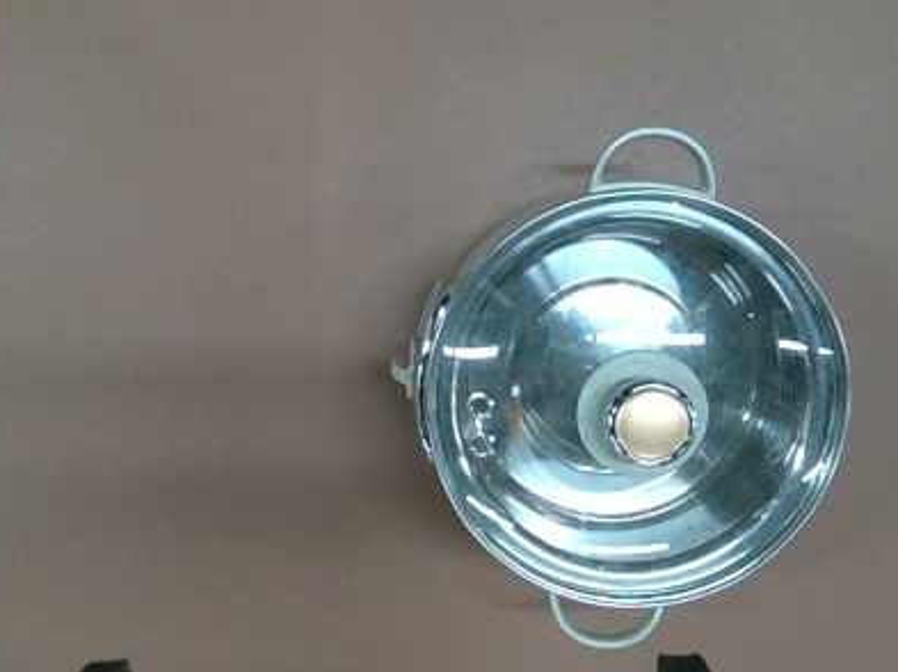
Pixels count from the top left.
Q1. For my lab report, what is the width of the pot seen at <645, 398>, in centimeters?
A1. It measures about 24.3 cm.

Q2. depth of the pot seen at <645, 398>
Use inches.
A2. I'd say 17.9 in.

